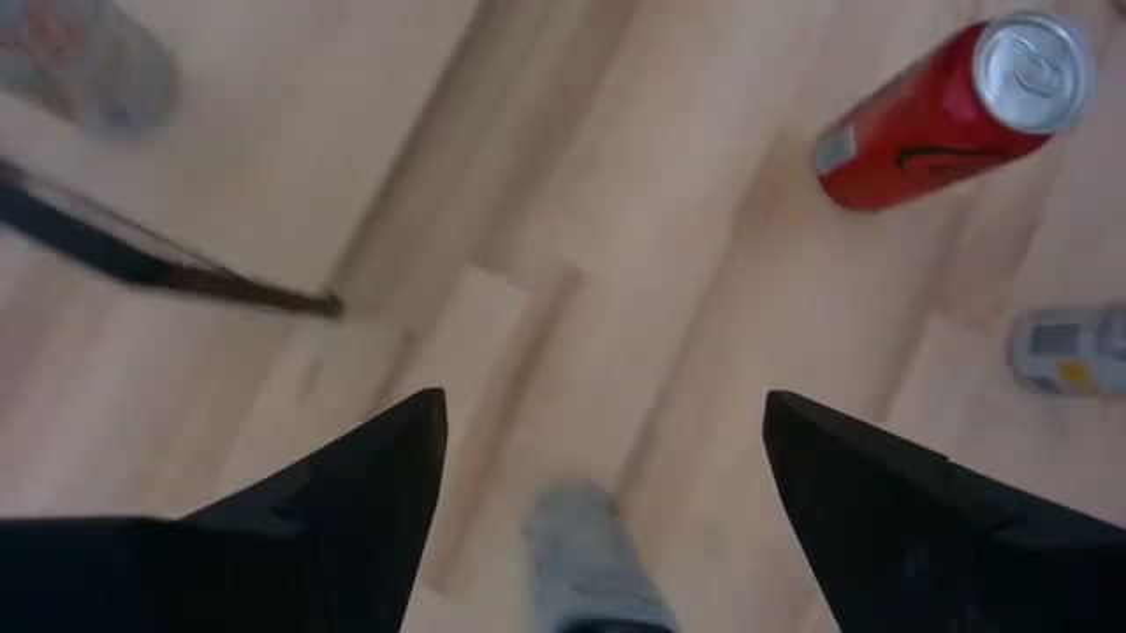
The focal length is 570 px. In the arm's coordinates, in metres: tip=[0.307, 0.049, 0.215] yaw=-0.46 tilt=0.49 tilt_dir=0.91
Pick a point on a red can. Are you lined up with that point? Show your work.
Red can: at (975, 106)
Where the gripper would land: (545, 407)
Error right in the picture ≈ 0.176 m
Error up in the picture ≈ 0.129 m
Picture right, in the arm's axes = (cos(yaw), sin(yaw)) = (cos(-0.46), sin(-0.46)) = (0.896, -0.444)
Picture up, in the arm's axes = (-sin(yaw), cos(yaw)) = (0.444, 0.896)
Move = error right * picture right + error up * picture up = 0.176 * (0.896, -0.444) + 0.129 * (0.444, 0.896) = (0.215, 0.037) m
Goal = tip + move = (0.307, 0.049) + (0.215, 0.037) = (0.522, 0.086) m
Distance to move = sqrt(0.215^2 + 0.037^2) = 0.218 m
Lined up (within 0.02 m)? 0.218 >= 0.02, so no
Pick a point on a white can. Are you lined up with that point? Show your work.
White can: at (88, 64)
Where the gripper would land: (545, 407)
Error right in the picture ≈ -0.194 m
Error up in the picture ≈ 0.138 m
Picture right, in the arm's axes = (cos(yaw), sin(yaw)) = (cos(-0.46), sin(-0.46)) = (0.896, -0.444)
Picture up, in the arm's axes = (-sin(yaw), cos(yaw)) = (0.444, 0.896)
Move = error right * picture right + error up * picture up = -0.194 * (0.896, -0.444) + 0.138 * (0.444, 0.896) = (-0.113, 0.210) m
Goal = tip + move = (0.307, 0.049) + (-0.113, 0.210) = (0.194, 0.259) m
Distance to move = sqrt((-0.113)^2 + 0.210^2) = 0.238 m
Lined up (within 0.02 m)? 0.238 >= 0.02, so no
